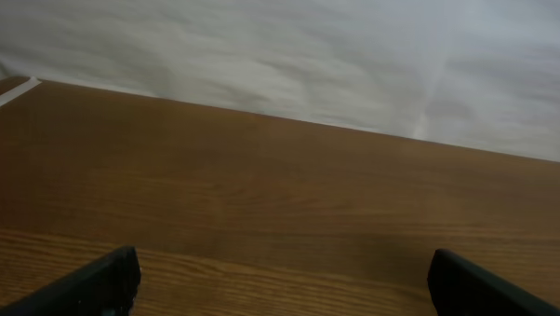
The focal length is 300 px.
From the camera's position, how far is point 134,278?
98 mm

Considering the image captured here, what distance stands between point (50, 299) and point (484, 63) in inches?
27.41

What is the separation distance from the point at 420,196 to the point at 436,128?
246 mm

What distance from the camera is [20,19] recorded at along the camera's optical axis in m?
0.572

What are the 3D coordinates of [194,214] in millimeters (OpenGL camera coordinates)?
(-100, -67, -355)

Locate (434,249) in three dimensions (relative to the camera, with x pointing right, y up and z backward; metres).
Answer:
(0.186, -0.110, -0.361)

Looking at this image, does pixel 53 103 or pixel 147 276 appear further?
pixel 53 103

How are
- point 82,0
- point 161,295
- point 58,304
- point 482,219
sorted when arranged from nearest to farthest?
point 58,304 → point 161,295 → point 482,219 → point 82,0

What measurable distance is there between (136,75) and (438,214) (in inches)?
23.99

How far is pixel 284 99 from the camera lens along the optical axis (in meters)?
0.629

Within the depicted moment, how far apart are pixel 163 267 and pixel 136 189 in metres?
0.132

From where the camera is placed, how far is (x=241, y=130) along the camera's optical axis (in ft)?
1.848

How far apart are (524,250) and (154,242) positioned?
448mm

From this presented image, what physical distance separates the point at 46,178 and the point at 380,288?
16.14 inches

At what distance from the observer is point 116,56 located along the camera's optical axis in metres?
0.599

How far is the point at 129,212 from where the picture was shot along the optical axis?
1.130 feet

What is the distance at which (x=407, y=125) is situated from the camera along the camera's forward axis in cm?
63.8

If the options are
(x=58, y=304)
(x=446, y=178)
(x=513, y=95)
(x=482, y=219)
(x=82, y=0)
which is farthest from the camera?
(x=513, y=95)

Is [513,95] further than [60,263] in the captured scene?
Yes

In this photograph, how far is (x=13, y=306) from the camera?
0.064 metres

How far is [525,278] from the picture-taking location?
34.0cm

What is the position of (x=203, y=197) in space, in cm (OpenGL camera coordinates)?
(-9.8, -5.0, -38.4)

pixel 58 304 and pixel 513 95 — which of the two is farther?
pixel 513 95
